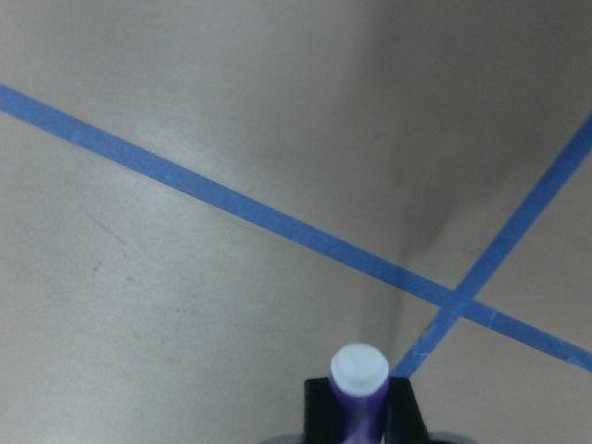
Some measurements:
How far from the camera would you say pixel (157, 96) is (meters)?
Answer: 0.194
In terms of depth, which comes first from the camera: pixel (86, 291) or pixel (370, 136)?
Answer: pixel (370, 136)
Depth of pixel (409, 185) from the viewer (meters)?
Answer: 0.207
